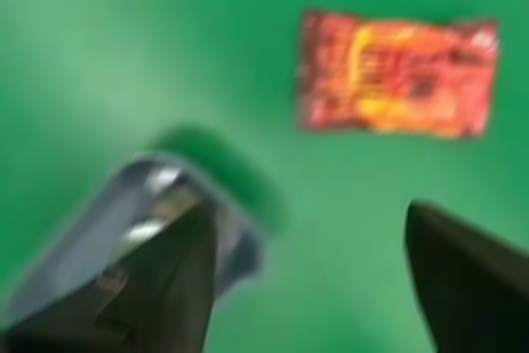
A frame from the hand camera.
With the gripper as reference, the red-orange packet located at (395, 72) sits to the right.
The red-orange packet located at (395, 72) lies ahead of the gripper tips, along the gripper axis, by 21.8 cm.
